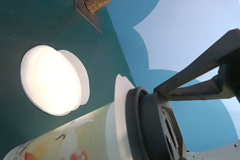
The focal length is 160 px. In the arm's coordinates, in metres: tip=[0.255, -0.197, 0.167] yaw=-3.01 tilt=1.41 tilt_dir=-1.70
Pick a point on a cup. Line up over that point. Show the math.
Cup: at (66, 150)
Spot straight below the gripper: (114, 158)
Error right in the picture ≈ 0.003 m
Error up in the picture ≈ 0.014 m
Picture right, in the arm's axes = (cos(yaw), sin(yaw)) = (cos(-3.01), sin(-3.01)) = (-0.991, -0.131)
Picture up, in the arm's axes = (-sin(yaw), cos(yaw)) = (0.131, -0.991)
Move = error right × picture right + error up × picture up = 0.003 × (-0.991, -0.131) + 0.014 × (0.131, -0.991) = (-0.001, -0.014) m
Target = tip + move = (0.255, -0.197) + (-0.001, -0.014) = (0.254, -0.211) m
Distance to move = √((-0.001)² + (-0.014)²) = 0.014 m
Already lined up (within 0.02 m)? 0.014 < 0.02, so yes
